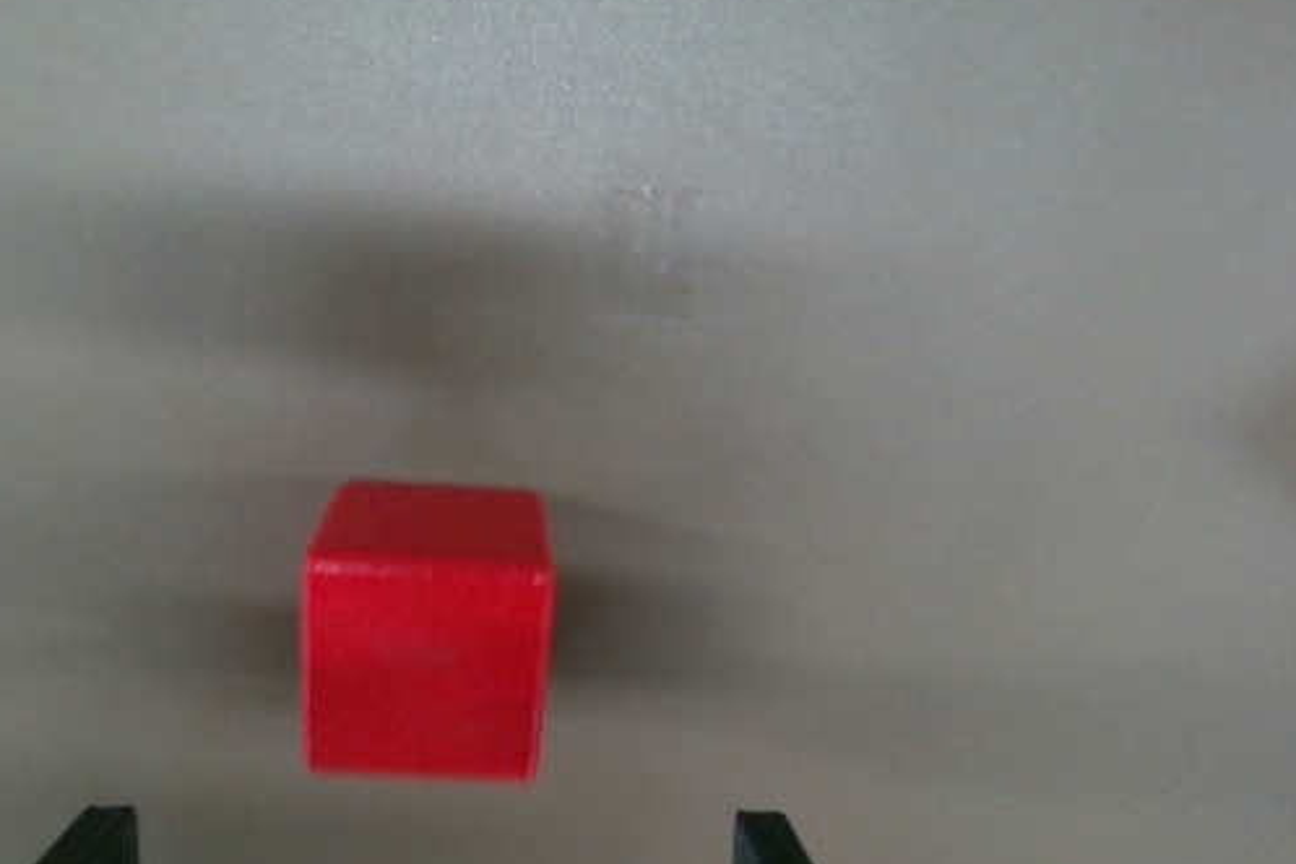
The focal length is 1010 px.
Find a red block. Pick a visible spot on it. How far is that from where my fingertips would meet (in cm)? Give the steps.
Where the fingertips would meet: at (439, 832), depth ≈ 16.4 cm
Red block: at (428, 581), depth ≈ 20.3 cm
Ahead = object depth − fingertip depth = 20.3 − 16.4 = 3.9 cm
Right of the fingertips ≈ -0.5 cm
Down from the fingertips ≈ -3.6 cm
Straight-line distance = √(ahead² + right² + down²) = √(3.9² + (-0.5)² + (-3.6)²) = 5.3 cm
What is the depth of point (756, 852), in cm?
13.5
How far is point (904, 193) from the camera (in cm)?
22.9
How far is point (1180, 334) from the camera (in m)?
0.240
